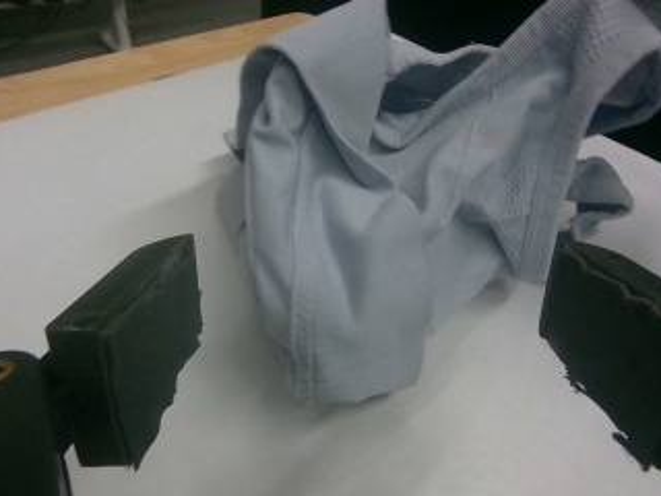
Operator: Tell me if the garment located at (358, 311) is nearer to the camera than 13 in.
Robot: yes
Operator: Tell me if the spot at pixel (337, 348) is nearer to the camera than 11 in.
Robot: yes
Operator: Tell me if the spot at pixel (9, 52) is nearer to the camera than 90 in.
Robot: yes
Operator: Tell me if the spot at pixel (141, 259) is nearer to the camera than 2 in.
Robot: no
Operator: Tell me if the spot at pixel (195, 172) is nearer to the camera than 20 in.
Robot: yes
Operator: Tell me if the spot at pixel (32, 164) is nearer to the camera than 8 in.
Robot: no
